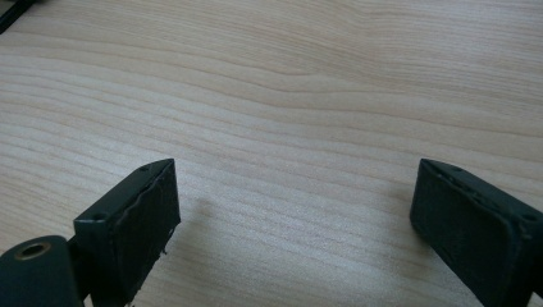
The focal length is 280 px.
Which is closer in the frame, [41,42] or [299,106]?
[299,106]

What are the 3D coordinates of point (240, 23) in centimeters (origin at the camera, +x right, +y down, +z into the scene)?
(-1.6, -6.9, 14.8)

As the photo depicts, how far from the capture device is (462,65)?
12.7cm

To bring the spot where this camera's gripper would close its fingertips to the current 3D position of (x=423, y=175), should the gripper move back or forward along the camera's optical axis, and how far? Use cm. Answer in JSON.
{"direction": "back", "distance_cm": 3.3}

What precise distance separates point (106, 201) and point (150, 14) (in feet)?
0.434

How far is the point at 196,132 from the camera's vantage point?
0.121m

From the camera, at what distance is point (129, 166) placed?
4.56 inches

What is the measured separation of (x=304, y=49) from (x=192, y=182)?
3.28 inches

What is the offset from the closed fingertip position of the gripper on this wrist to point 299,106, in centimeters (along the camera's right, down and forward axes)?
(0.4, -2.7, 1.1)

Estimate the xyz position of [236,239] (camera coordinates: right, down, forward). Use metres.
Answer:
(-0.013, 0.031, 0.100)

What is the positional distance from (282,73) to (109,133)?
8.3 cm

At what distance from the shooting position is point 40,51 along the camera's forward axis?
149 millimetres

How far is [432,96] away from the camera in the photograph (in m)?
0.121

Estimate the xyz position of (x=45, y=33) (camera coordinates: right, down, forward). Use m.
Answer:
(-0.126, -0.067, 0.155)

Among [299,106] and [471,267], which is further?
[299,106]

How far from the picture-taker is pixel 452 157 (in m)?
0.109

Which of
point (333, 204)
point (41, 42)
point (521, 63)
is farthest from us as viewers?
point (41, 42)

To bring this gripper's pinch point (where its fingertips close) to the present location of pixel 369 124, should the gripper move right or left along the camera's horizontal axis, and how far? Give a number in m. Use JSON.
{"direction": "right", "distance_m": 0.033}

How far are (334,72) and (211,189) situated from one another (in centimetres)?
7.7

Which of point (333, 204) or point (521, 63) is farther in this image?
point (521, 63)

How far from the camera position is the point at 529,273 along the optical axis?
55 millimetres

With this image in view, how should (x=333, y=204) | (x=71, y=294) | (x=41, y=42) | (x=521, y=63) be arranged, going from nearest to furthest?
(x=71, y=294)
(x=333, y=204)
(x=521, y=63)
(x=41, y=42)

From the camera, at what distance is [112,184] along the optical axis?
0.369 ft

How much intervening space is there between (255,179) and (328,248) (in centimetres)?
3.7

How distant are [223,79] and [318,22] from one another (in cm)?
5.9

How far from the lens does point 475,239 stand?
6.3cm

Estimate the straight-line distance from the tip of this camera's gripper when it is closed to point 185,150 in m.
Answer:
0.046
